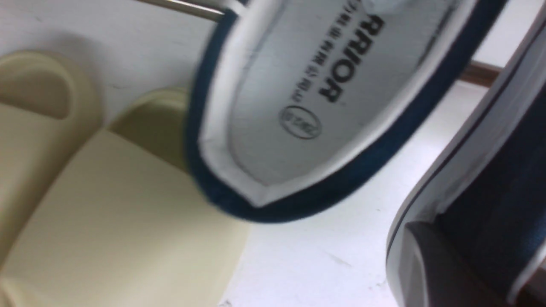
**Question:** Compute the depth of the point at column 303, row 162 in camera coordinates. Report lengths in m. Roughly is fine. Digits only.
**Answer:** 0.15

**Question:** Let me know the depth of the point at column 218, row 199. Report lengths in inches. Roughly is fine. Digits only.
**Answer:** 4

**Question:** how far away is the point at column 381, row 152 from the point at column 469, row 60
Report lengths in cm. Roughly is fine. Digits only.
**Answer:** 3

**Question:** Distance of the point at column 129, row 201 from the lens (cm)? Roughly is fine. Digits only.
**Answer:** 20

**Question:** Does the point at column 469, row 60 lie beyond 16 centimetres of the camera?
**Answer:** no

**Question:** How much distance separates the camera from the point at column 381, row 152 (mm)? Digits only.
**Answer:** 103

